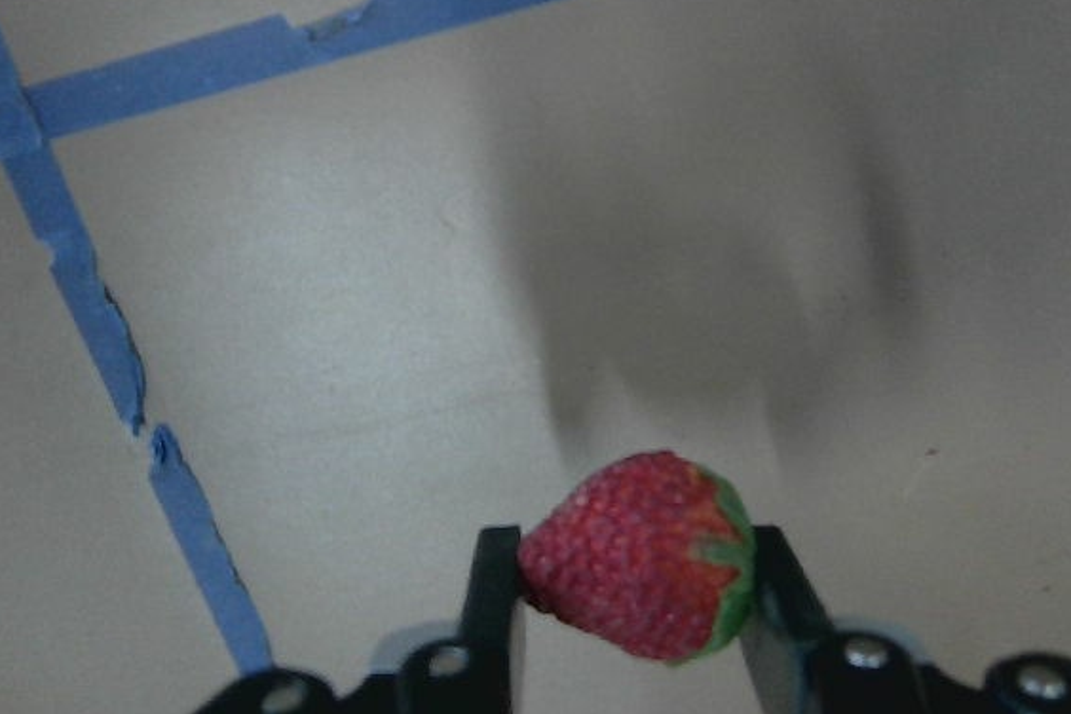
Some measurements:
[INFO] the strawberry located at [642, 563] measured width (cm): 3.3
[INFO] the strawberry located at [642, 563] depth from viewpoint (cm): 13.3
